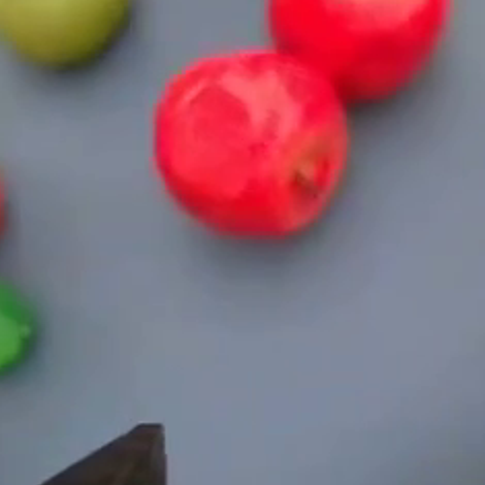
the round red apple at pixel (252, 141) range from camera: 25.8 centimeters
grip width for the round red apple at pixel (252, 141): 8.0 centimeters
